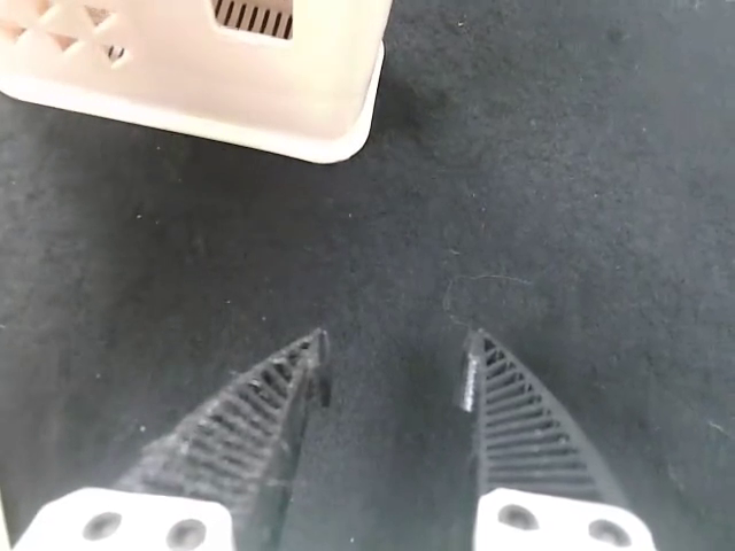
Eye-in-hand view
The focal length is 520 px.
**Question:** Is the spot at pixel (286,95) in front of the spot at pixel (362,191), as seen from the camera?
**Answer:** yes

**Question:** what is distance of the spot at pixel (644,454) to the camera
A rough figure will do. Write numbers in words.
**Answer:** eighteen centimetres

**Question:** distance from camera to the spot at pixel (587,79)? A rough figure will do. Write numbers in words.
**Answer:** twenty-two centimetres

